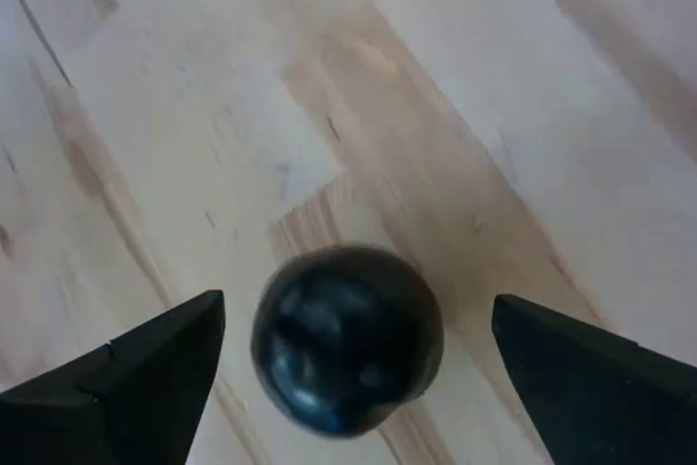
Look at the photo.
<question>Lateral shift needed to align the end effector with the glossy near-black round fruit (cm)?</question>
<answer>0.4 cm left</answer>
